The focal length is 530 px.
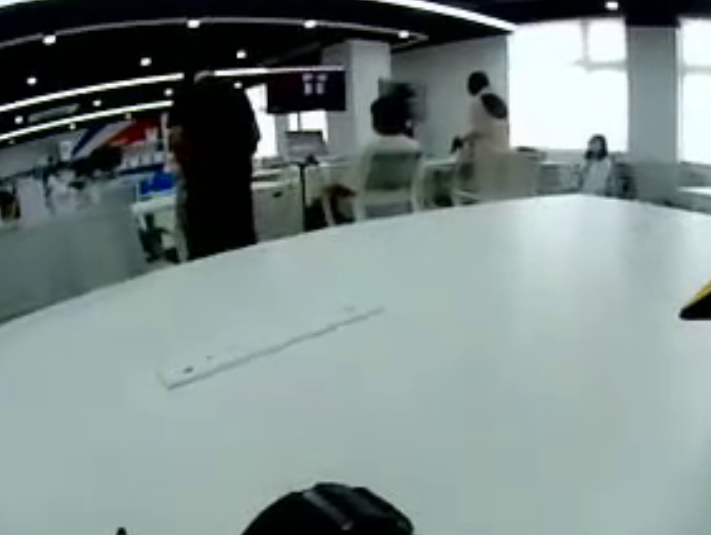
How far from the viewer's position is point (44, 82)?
18.726 feet

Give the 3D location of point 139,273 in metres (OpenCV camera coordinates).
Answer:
(-0.495, -0.007, 1.172)

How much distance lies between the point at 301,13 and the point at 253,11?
0.546 metres

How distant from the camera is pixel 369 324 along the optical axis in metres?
0.643

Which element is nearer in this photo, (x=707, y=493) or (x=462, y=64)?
(x=707, y=493)

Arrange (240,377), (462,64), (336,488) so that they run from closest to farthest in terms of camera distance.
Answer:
(336,488) < (240,377) < (462,64)

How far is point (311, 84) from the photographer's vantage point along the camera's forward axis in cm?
533.9

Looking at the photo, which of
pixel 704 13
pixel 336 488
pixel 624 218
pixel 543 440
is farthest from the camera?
pixel 704 13

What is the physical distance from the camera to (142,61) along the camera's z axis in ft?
20.398

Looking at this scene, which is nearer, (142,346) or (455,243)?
(142,346)

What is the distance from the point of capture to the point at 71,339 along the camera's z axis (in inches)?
28.54

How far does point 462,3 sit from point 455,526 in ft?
21.154

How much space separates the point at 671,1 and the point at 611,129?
1.619m

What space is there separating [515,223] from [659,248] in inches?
14.45

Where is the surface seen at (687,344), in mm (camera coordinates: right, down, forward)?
(372, 71, 519)

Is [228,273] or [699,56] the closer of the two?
[228,273]

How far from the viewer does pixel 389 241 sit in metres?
1.125

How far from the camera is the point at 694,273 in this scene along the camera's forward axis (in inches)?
31.85

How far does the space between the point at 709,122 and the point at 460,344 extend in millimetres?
5150

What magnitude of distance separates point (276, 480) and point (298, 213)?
4.131 m

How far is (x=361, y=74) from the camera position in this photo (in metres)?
6.692

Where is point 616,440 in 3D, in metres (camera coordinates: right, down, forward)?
(0.196, 0.124, 0.354)

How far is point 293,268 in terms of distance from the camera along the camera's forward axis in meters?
0.953
